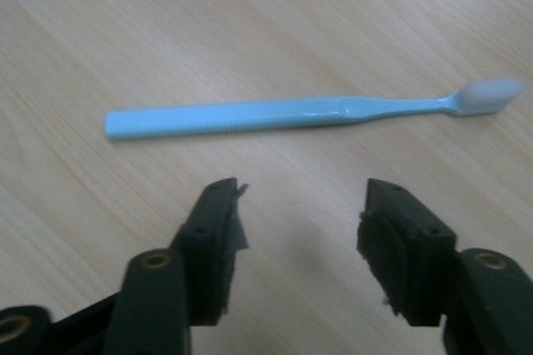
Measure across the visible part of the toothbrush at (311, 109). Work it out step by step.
Real span ≈ 19.4 cm
Edge pixels: (104, 126), (518, 94)
Span in the image = √((518 − 104)² + (126 − 94)²) = 415 px
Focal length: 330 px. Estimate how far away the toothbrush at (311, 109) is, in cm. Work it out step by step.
Distance = focal length × real span ÷ span in the image = 330 × 19.4 ÷ 415 = 15.4 cm
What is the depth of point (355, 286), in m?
0.142
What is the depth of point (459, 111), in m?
0.161
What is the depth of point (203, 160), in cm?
14.8
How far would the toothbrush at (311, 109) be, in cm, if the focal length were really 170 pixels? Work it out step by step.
Distance = focal length × real span ÷ span in the image = 170 × 19.4 ÷ 415 = 7.9 cm
